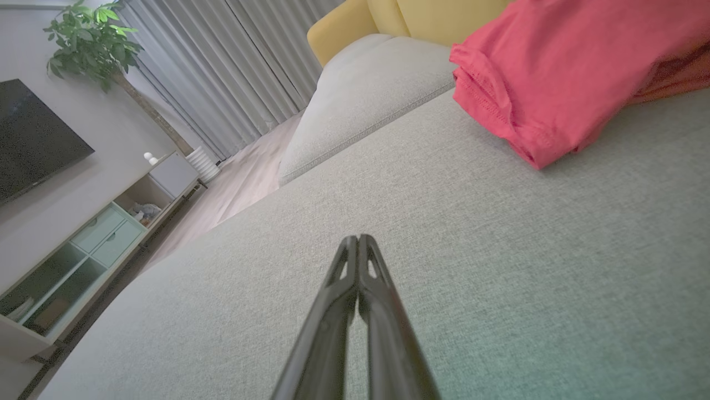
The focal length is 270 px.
The spot at pixel (574, 151) appears at a camera distance of 17.4cm.
Judging by eye, the spot at pixel (472, 348) is 13.4cm from the camera.
Measured from the camera, the farther of the spot at pixel (252, 106) and the spot at pixel (294, 315) is the spot at pixel (252, 106).
Comparing the spot at pixel (640, 14) with the spot at pixel (142, 244), the object at greater depth is the spot at pixel (142, 244).
The camera is separated from the spot at pixel (564, 241) by 14.4cm.
